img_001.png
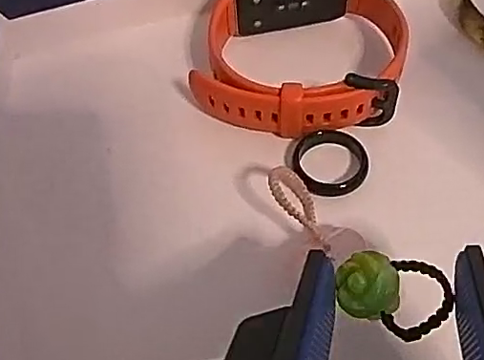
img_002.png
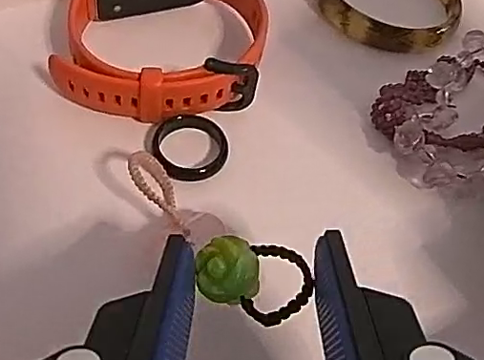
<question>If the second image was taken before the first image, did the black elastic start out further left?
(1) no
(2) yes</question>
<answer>2</answer>
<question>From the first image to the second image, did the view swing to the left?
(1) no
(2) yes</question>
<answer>1</answer>
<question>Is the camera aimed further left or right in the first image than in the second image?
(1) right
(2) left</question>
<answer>2</answer>
